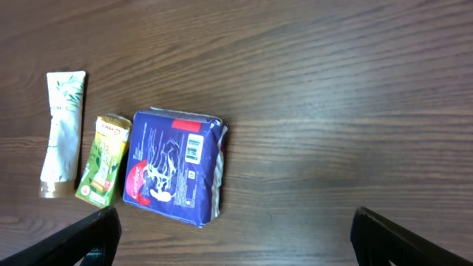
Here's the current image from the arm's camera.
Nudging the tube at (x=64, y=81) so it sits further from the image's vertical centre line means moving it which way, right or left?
left
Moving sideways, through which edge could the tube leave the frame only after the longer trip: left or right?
right
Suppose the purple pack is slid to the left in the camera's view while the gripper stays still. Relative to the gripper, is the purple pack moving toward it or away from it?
away from it
